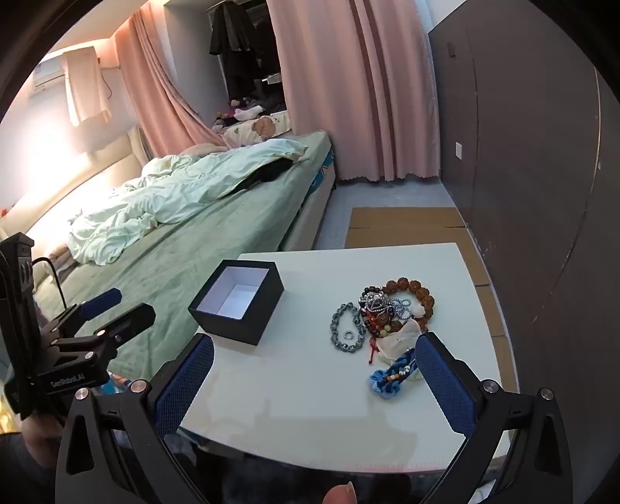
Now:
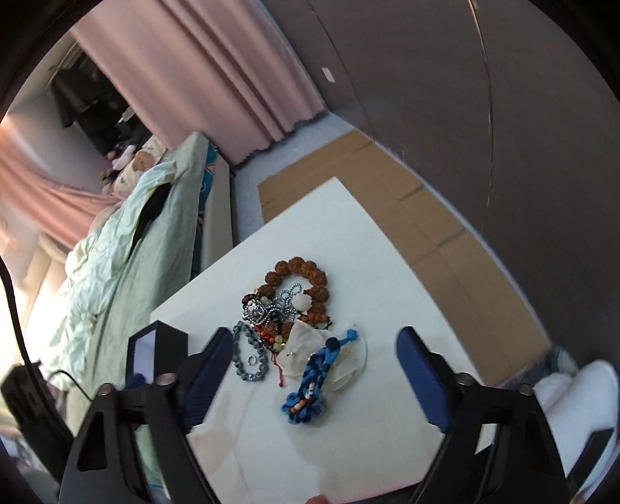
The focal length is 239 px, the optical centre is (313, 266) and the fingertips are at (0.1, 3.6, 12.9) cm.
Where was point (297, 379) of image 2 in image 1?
[387, 362]
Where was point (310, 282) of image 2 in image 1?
[420, 302]
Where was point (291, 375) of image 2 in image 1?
[384, 357]
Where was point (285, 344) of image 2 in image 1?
[395, 332]
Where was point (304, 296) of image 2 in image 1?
[421, 307]
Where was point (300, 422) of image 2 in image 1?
[384, 392]
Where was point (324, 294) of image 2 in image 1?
[430, 314]
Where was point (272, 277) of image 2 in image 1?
[394, 285]
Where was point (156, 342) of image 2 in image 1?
[264, 280]
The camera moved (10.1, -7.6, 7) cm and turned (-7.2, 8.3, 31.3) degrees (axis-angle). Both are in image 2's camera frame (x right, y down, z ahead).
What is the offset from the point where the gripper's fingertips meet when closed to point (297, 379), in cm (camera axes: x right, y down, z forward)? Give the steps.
In image 1: (387, 362)
Lens distortion: small
Corrected for the turn = (387, 362) rotated by (7.2, -8.3, -31.3) degrees = (378, 288)
Shift in y = 288 - 379 = -91 px
Pixels from centre = 288 - 266 = 22 px
Depth = (focal length × move down - pixels from centre × move ahead) / shift = (239 × (-7.6) - 22 × 7) / (-91) = (-1816.4 - 154) / (-91) = -1970.4 / (-91) = 21.7 cm
Right of the camera ≈ -1.6 cm
Down from the camera ≈ 11.2 cm
Offset = (right, down, depth) - fingertips = (-1.6, 11.2, 21.7) - (0.1, 3.6, 12.9) = (-1.7, 7.6, 8.8) cm
Would the fingertips close on that exact spot? no
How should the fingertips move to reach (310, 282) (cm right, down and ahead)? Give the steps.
In image 1: (420, 302)
Lens distortion: too large to triangulate
Depth by eye ≈ 24.1 cm
Right of the camera = (x - centre x) × depth / focal length = (310 - 313) × 24.1 / 239 = -0.3 cm
Down from the camera = (y - centre y) × depth / focal length = (282 - 266) × 24.1 / 239 = 1.6 cm
Offset = (right, down, depth) - fingertips = (-0.3, 1.6, 24.1) - (0.1, 3.6, 12.9) = (-0.4, -2.0, 11.2) cm
Would the fingertips close on that exact spot? no
